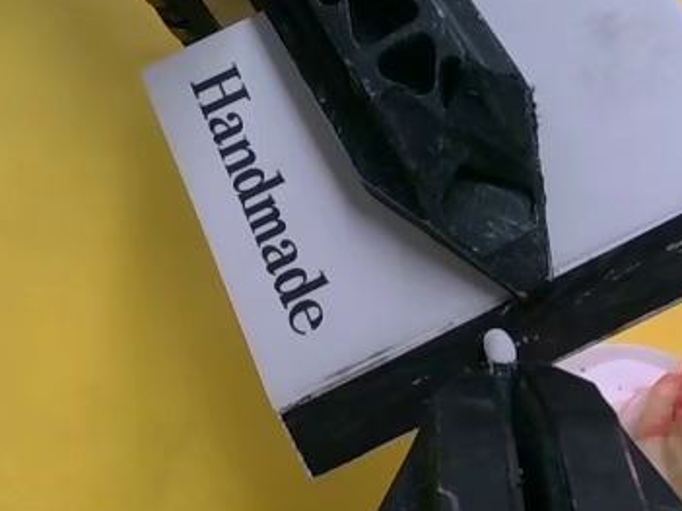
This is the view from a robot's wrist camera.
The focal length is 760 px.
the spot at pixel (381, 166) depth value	0.117 m.
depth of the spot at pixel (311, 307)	0.120 m.
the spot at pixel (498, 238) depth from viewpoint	0.111 m.
